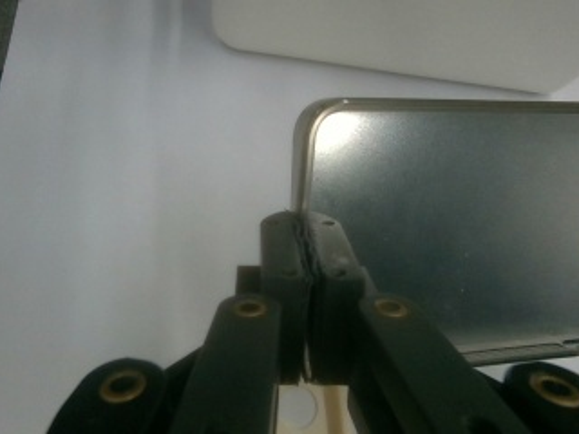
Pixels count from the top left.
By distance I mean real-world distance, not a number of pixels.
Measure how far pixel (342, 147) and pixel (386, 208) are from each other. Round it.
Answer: distance from pixel (342, 147) to pixel (386, 208) is roughly 2 centimetres
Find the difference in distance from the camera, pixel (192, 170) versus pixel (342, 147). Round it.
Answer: The difference in camera distance, pixel (192, 170) minus pixel (342, 147), is 11 centimetres.
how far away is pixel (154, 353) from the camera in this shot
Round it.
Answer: Measured from the camera, pixel (154, 353) is 17 centimetres away.
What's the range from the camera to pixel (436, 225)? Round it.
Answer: The picture puts pixel (436, 225) at a depth of 10 centimetres.
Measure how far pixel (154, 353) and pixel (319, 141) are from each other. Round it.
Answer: The Euclidean distance from pixel (154, 353) to pixel (319, 141) measures 13 centimetres.
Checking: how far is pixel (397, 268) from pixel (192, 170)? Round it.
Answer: Going straight from pixel (397, 268) to pixel (192, 170) covers 14 centimetres.
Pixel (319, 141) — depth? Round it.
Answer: Pixel (319, 141) is at a depth of 10 centimetres.
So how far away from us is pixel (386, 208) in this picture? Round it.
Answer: The distance from the camera to pixel (386, 208) is 10 centimetres.
